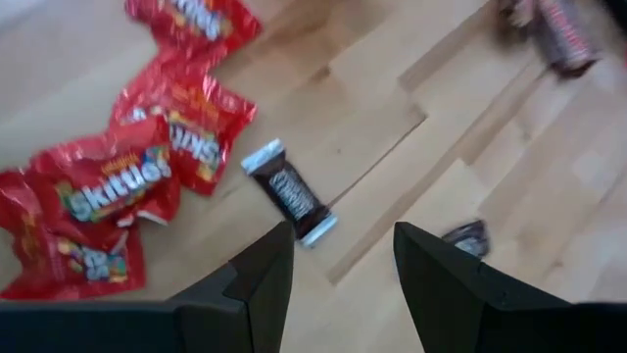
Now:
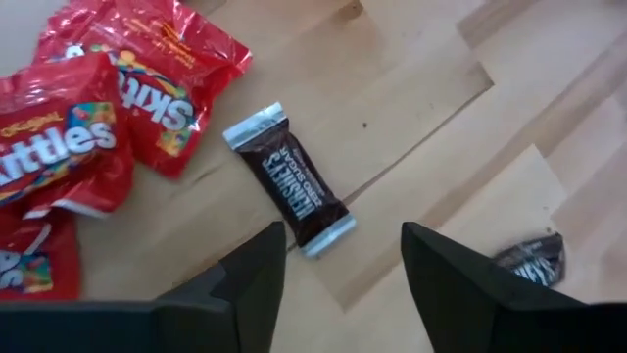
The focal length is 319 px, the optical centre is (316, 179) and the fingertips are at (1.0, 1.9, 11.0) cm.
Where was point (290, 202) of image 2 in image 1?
[290, 208]
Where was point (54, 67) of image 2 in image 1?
[129, 125]
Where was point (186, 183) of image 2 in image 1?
[215, 199]
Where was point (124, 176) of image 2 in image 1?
[176, 196]
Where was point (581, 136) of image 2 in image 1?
[493, 150]
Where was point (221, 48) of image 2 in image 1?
[235, 105]
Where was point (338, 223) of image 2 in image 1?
[325, 221]
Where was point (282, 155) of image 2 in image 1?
[283, 175]
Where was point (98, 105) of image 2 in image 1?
[160, 148]
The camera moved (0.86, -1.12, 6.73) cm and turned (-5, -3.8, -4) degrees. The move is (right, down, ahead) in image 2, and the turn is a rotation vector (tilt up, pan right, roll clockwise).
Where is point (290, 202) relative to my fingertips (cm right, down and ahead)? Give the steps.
Match in image 1: (290, 208)
Lens distortion: small
With the camera's turn undone = (290, 208) rotated by (5, 3.8, 4) degrees = (310, 179)
Parallax in y = 179 − 202 = -23 px
Pixels from centre = 179 − 179 = 0 px
Depth = (focal length × move down − pixels from centre × move ahead) / parallax = (319 × (-1.12) − 0 × 6.73) / (-23) = (-357.28 − 0) / (-23) = -357.28 / (-23) = 15.5 cm
Right of the camera = (x − centre x) × depth / focal length = (290 − 316) × 15.5 / 319 = -1.3 cm
Down from the camera = (y − centre y) × depth / focal length = (202 − 179) × 15.5 / 319 = 1.1 cm
Offset = (right, down, depth) − fingertips = (-1.3, 1.1, 15.5) − (1.0, 1.9, 11.0) = (-2.3, -0.8, 4.5) cm
Between the fingers? no
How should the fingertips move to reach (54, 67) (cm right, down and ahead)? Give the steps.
Match in image 1: (129, 125)
Lens distortion: small
With the camera's turn undone = (129, 125) rotated by (5, 3.8, 4) degrees = (158, 86)
Parallax in x = 158 − 54 = 104 px
Pixels from centre = 158 − 316 = -158 px
Depth = (focal length × move right − pixels from centre × move ahead) / parallax = (319 × 0.86 − (-158) × 6.73) / 104 = (274.34 − (-1063.34)) / 104 = 1337.68 / 104 = 12.9 cm
Right of the camera ≈ -10.8 cm
Down from the camera ≈ -4.6 cm
Offset = (right, down, depth) − fingertips = (-10.8, -4.6, 12.9) − (1.0, 1.9, 11.0) = (-11.8, -6.5, 1.9) cm
Between the fingers? no
